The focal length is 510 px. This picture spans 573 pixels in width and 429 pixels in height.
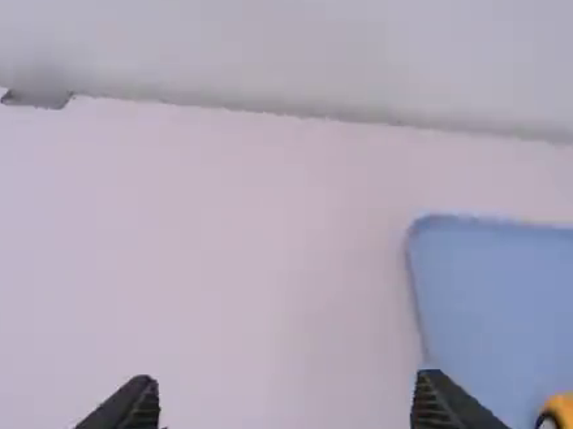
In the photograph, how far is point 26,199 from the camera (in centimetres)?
40.9

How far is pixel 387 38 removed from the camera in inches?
20.27

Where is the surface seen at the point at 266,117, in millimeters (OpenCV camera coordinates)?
(-21, -102, 540)

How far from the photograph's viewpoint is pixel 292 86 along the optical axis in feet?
1.809

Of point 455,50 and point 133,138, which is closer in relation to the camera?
point 133,138

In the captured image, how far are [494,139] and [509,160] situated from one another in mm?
39

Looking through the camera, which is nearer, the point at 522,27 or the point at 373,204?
the point at 373,204

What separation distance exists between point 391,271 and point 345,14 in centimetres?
26.4

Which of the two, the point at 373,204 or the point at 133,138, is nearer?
the point at 373,204

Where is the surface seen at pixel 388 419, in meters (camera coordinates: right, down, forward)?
(0.060, 0.121, 0.302)

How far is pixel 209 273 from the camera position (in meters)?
0.371

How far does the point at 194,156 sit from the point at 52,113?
0.515 feet

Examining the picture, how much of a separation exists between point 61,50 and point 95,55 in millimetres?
35

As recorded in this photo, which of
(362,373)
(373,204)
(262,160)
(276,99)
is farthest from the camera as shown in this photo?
(276,99)

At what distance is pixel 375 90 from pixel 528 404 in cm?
35.0

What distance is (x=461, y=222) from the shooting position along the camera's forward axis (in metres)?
0.435

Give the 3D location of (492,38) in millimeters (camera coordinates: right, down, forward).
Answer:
(208, -178, 512)

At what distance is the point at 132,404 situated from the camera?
78mm

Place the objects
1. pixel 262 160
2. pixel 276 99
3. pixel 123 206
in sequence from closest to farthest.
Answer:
pixel 123 206 → pixel 262 160 → pixel 276 99

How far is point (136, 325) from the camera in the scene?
1.088 ft

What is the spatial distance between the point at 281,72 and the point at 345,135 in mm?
97

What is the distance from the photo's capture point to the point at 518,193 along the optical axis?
1.591 ft

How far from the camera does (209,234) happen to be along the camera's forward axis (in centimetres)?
40.1
